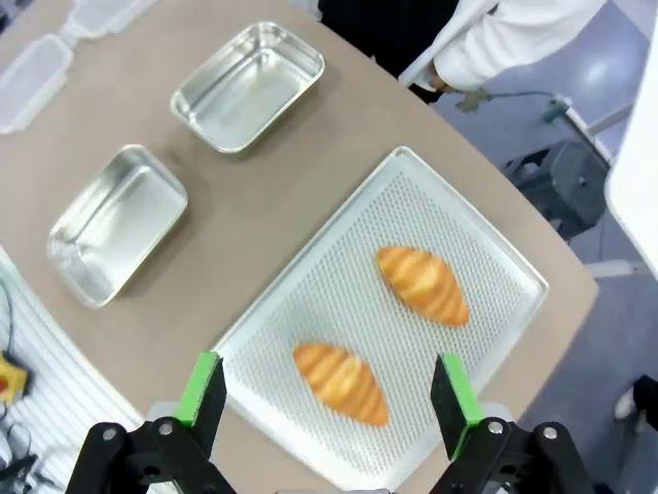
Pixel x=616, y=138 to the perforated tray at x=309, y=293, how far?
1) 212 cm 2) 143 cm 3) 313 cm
1)
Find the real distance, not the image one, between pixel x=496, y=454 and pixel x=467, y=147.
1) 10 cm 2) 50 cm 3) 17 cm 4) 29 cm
2)
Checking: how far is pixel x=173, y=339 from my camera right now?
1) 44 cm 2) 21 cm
1)
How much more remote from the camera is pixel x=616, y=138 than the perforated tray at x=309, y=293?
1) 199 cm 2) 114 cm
2)
